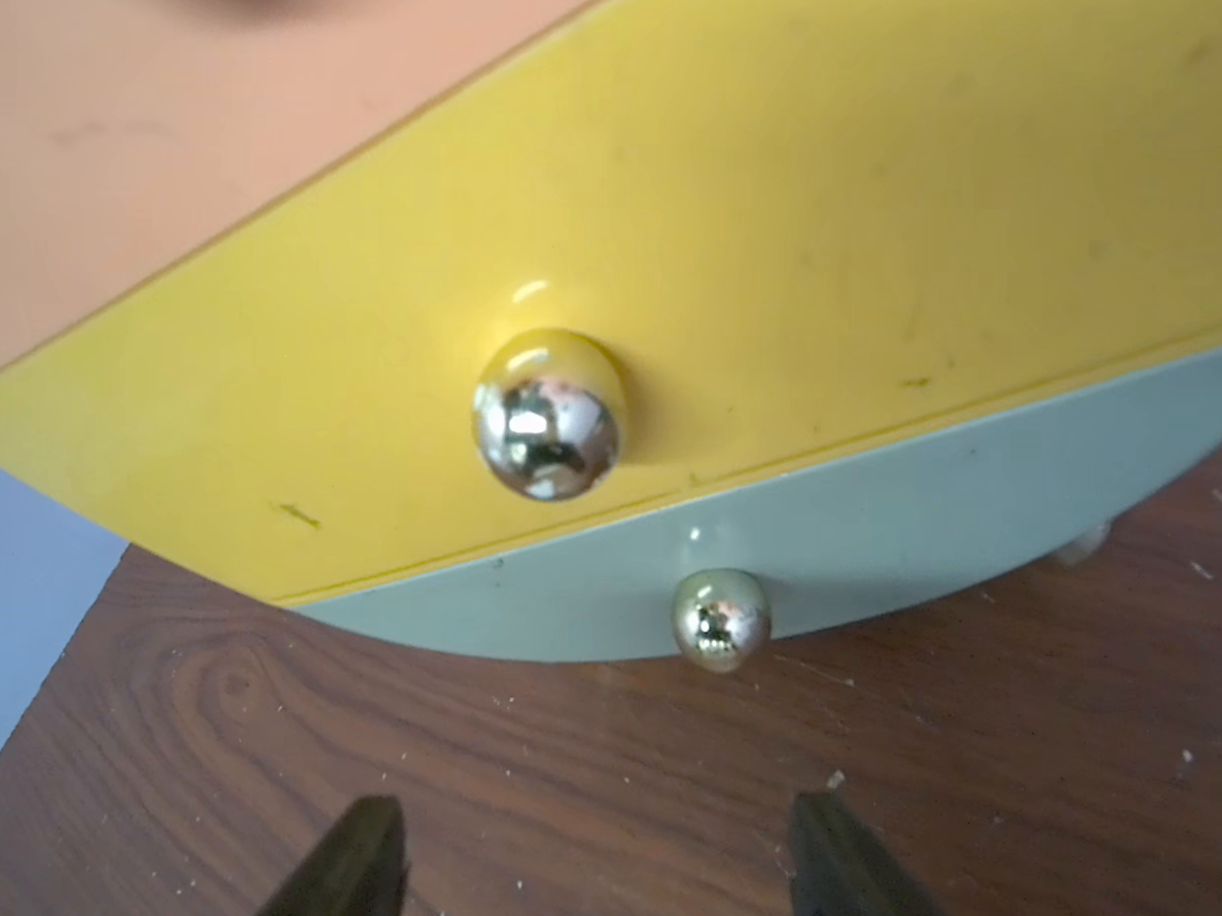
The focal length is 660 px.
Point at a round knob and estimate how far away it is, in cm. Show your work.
Pixel: (546, 401)
Edge pixels: (473, 415), (625, 415)
Size in the image = 625 − 473 = 152 px
Physical size ≈ 1.6 cm
Depth = focal length × physical size ÷ size in the image = 660 × 1.6 ÷ 152 = 6.9 cm
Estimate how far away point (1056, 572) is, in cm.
17.7
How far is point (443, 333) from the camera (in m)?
0.073
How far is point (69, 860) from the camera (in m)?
0.314
